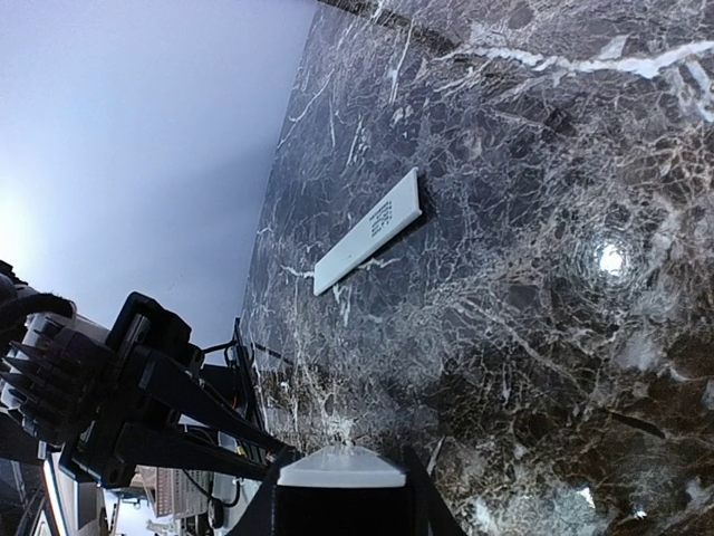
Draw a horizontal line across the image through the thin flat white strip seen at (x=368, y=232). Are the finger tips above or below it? Below.
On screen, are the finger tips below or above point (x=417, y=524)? Above.
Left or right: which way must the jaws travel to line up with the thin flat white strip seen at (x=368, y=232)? Right.
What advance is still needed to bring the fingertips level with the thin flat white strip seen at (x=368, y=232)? 15.9 centimetres.
